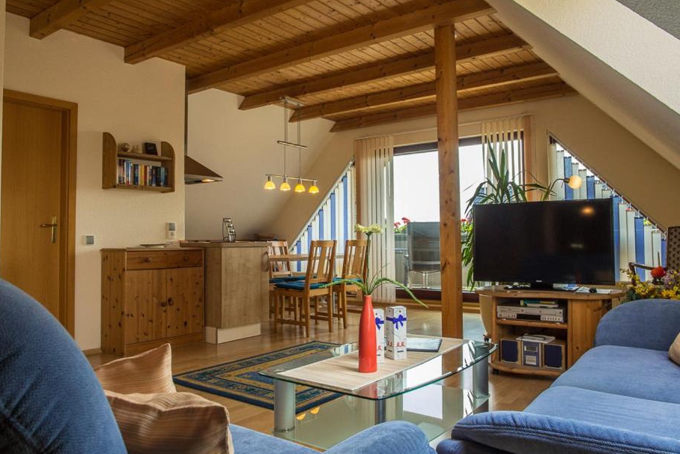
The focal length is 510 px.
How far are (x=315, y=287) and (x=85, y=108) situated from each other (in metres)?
2.77

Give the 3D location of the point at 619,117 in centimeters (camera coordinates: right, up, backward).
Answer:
(260, 101, -472)

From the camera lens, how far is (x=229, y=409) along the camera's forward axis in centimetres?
298

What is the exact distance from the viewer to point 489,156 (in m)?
6.62

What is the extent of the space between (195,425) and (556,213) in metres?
3.59

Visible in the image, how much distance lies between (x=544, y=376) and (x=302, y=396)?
172 cm

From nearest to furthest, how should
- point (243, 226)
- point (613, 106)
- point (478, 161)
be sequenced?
1. point (613, 106)
2. point (478, 161)
3. point (243, 226)

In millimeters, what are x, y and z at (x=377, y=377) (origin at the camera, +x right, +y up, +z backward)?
(143, -581, -1982)

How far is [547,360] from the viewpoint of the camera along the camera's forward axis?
11.8ft

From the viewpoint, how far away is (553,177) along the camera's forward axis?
634 centimetres

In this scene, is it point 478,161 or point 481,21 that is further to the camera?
point 478,161

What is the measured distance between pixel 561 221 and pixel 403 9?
86.8 inches

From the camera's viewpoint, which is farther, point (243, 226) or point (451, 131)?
point (243, 226)

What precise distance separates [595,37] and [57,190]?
14.3 ft

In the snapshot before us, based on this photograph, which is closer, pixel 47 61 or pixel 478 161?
pixel 47 61

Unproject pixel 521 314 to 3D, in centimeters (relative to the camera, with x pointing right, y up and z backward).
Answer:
(133, -64, -376)

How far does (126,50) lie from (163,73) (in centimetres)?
43

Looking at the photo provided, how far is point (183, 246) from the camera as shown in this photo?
5.17 meters

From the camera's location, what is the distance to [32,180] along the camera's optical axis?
14.7 feet

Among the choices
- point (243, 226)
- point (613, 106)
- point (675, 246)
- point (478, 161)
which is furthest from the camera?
point (243, 226)

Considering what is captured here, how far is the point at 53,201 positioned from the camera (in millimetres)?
4578

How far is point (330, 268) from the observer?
553cm

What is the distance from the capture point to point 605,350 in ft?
8.26
